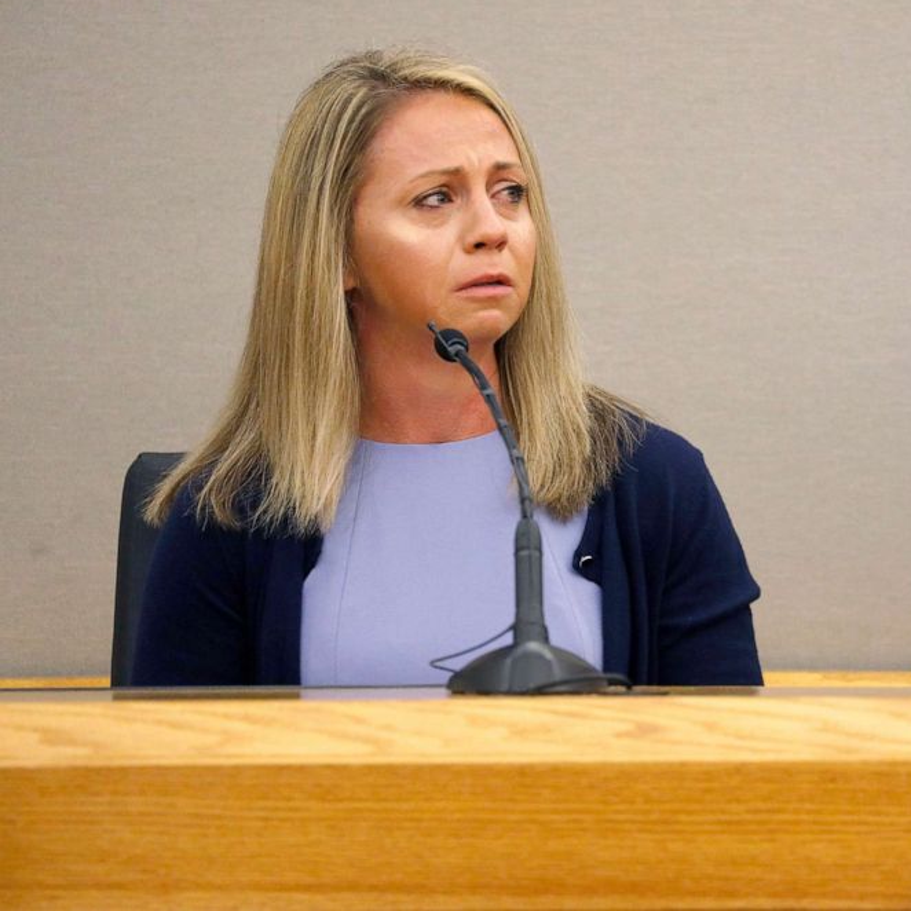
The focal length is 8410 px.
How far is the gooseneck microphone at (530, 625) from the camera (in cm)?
508.5
